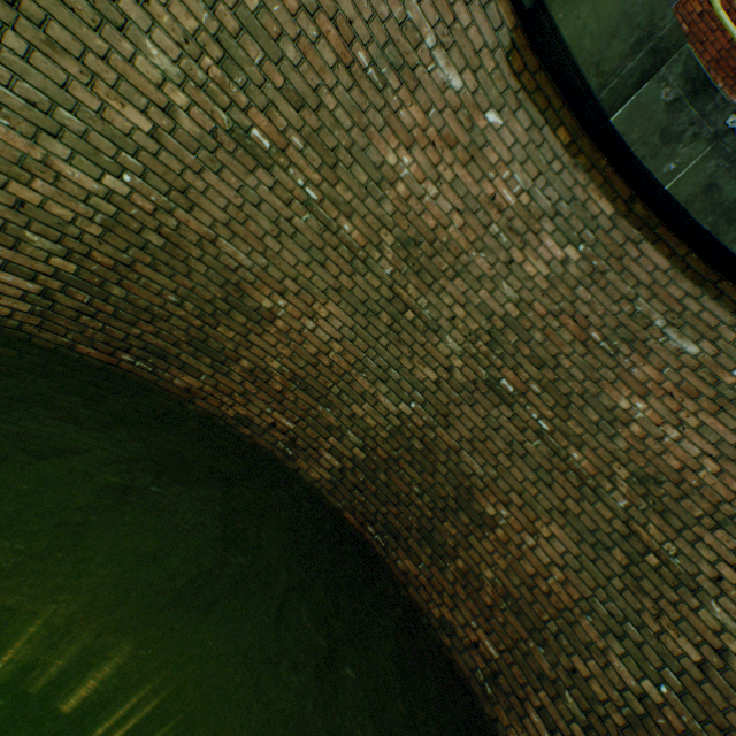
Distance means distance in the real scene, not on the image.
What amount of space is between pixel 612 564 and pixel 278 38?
4968 millimetres

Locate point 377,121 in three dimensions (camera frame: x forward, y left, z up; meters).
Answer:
(2.91, -0.08, 1.95)

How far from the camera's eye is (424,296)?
11.9 feet

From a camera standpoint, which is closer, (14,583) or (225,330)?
(225,330)

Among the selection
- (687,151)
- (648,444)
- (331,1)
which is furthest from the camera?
(648,444)

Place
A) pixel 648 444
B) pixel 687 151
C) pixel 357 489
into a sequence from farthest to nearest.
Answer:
pixel 357 489, pixel 648 444, pixel 687 151

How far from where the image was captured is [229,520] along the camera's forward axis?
173 inches

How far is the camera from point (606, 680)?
10.5 feet

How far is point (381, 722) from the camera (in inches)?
159

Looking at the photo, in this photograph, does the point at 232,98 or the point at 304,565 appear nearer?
the point at 232,98

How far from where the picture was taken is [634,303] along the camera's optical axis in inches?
135

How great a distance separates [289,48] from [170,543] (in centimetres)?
511

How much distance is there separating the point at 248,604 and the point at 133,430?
8.72ft

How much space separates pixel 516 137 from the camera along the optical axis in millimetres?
3150

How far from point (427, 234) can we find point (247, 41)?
1.88m

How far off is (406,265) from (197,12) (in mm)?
2210

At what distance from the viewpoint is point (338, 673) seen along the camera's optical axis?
4.33 metres

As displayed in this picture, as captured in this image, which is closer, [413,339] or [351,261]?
[351,261]

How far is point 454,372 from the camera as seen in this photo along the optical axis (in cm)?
381

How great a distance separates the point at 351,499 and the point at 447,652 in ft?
6.01

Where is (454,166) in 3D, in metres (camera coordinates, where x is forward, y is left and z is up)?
(3.19, -0.75, 1.75)

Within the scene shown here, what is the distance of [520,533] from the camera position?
3730 millimetres

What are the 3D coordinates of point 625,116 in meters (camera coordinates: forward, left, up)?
(2.87, -2.00, 1.96)
